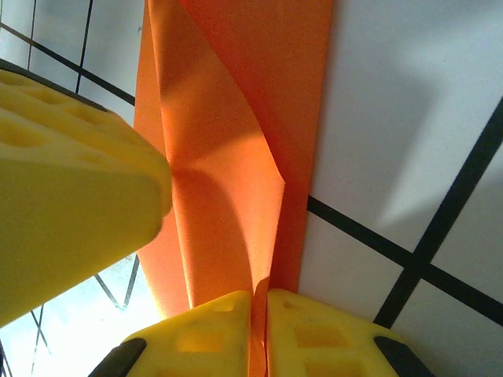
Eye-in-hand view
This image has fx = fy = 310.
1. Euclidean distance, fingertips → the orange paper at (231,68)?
73 mm
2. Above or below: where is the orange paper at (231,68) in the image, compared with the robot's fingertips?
above
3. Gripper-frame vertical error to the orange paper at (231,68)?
64 mm up
